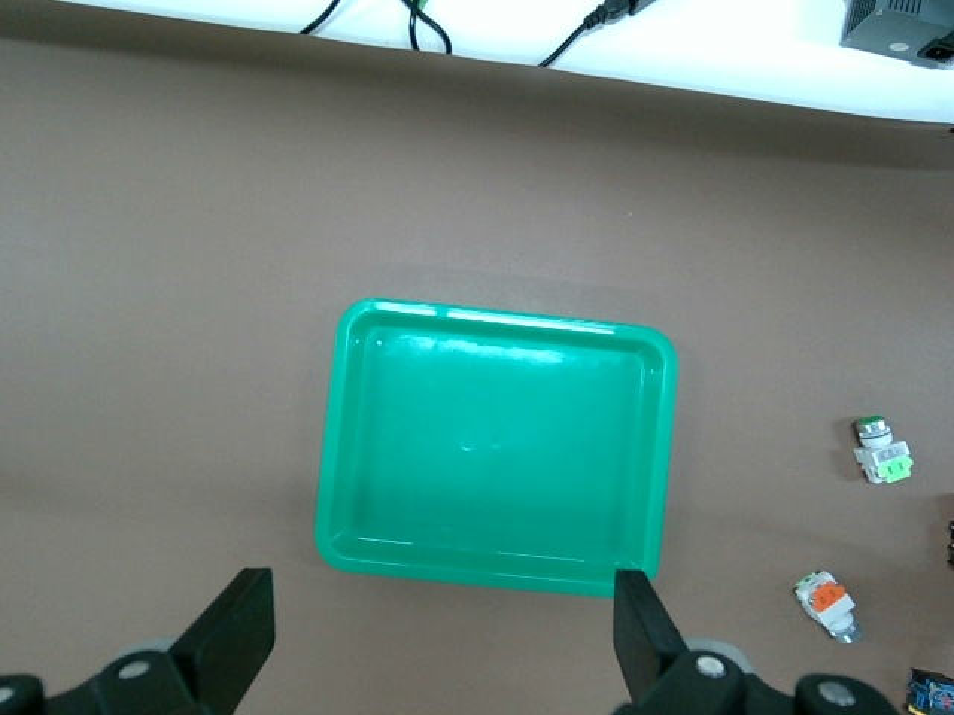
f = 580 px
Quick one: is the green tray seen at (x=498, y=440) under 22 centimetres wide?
no
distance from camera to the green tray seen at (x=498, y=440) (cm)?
58.5 centimetres
